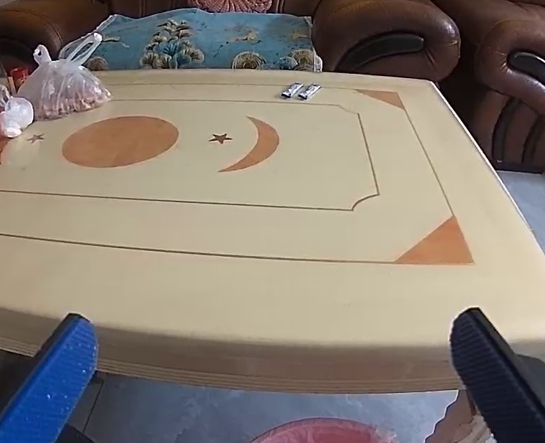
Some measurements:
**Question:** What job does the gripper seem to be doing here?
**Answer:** Possibly tidying the table

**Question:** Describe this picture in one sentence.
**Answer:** A gripper with two blue-toned jaws faces a cream table with inlaid moon and star shapes, with plastic bags and two small packets on it and brown sofas behind.

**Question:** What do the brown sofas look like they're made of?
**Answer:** Leather or imitation leather

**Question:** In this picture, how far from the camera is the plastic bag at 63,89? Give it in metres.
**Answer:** 0.802

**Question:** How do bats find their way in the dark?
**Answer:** Many bats make high-pitched sounds and listen for the echoes.

